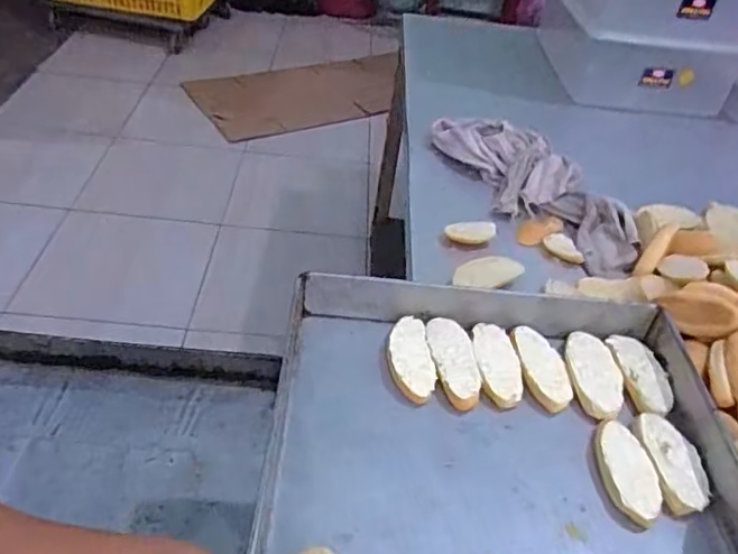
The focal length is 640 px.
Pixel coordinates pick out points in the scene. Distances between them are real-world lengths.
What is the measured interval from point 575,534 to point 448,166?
0.532 m

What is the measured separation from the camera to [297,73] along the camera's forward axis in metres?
2.374

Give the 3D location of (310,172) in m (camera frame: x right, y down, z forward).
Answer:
(-0.173, -0.308, 1.885)

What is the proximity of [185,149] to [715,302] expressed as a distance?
1690mm

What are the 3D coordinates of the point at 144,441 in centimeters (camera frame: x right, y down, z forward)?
(-30.2, 22.1, 86.2)

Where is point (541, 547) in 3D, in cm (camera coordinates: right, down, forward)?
(12.9, 20.3, 48.2)

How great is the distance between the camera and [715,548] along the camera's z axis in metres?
0.490

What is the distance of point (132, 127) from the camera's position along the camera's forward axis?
2044mm

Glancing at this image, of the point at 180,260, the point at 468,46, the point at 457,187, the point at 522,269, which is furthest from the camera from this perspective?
the point at 180,260

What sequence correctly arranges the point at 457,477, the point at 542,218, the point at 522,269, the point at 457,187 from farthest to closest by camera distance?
the point at 457,187 > the point at 542,218 > the point at 522,269 > the point at 457,477

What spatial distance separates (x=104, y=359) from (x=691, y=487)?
755 millimetres

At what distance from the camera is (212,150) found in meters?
1.983

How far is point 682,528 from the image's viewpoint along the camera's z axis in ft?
1.636

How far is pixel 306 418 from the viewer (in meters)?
0.539

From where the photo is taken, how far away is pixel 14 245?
1.668 m

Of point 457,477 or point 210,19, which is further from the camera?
point 210,19

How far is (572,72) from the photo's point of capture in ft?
3.524

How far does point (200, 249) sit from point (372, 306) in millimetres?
1169

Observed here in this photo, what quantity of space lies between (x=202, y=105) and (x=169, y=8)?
569 millimetres

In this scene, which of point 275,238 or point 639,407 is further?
point 275,238

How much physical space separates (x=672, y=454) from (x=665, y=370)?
95mm

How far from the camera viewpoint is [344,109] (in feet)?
7.664
